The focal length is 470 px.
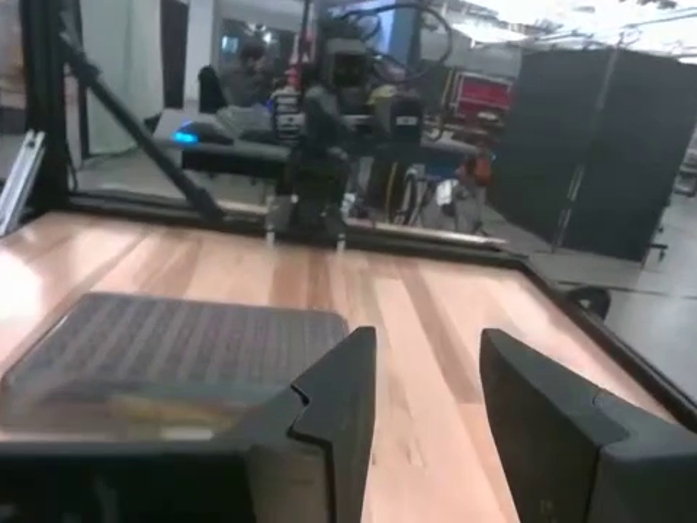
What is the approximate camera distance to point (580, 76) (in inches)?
139.47

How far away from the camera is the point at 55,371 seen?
0.932 ft

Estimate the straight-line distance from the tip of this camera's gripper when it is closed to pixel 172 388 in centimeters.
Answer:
22.2

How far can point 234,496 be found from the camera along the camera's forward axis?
0.04 metres

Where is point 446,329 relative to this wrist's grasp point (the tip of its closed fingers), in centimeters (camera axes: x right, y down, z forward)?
(9.5, 5.9, 43.2)

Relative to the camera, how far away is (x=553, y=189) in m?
3.77

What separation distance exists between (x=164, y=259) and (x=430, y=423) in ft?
1.29

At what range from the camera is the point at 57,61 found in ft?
2.08

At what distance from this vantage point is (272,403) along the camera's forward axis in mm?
70

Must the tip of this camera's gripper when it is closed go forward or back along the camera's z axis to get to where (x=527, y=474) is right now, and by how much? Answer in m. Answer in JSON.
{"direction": "back", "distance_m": 0.031}

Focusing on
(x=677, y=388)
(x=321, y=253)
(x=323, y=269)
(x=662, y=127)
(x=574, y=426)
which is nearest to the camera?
(x=574, y=426)

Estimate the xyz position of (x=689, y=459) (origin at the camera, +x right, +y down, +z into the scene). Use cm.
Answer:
(3.2, 1.8, 4.1)

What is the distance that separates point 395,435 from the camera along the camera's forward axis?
36.0 cm

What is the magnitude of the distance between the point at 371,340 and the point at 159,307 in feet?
1.02

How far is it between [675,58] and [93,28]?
14.496ft

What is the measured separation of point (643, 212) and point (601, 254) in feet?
1.50

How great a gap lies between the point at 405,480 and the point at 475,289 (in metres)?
0.40

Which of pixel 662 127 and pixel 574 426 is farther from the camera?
pixel 662 127

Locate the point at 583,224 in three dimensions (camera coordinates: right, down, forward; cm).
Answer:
(190.4, -30.0, 369.0)

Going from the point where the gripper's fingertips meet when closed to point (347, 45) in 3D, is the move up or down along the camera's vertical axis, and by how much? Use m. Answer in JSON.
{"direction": "up", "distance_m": 0.269}

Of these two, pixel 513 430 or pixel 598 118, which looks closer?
pixel 513 430

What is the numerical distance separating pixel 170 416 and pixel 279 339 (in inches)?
3.58

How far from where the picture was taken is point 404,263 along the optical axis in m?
0.73

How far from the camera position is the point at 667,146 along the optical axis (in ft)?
11.18

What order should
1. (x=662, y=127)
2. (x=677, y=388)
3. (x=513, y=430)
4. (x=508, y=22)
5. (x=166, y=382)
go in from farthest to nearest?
(x=508, y=22), (x=662, y=127), (x=677, y=388), (x=166, y=382), (x=513, y=430)

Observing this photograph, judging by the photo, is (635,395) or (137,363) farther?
(635,395)

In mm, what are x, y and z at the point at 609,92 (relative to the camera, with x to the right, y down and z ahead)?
(1946, -1265, 3374)
